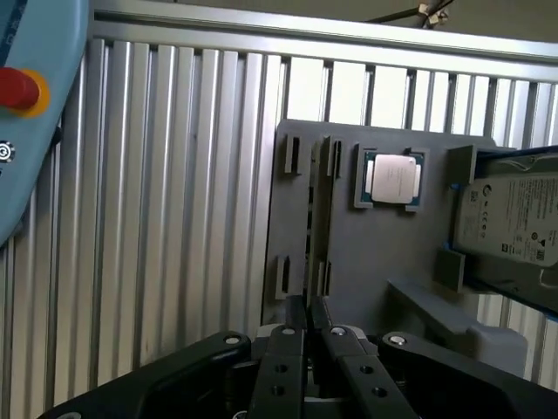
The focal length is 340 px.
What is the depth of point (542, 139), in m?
0.334
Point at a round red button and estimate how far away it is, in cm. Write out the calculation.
Pixel: (18, 87)
Opposite edges: (19, 71), (19, 109)
Apparent span = 109 − 71 = 38 px
Real span ≈ 2.7 cm
Distance = focal length × real span / apparent span = 340 × 2.7 / 38 = 24.2 cm
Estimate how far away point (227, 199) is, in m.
0.321
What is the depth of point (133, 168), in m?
0.315
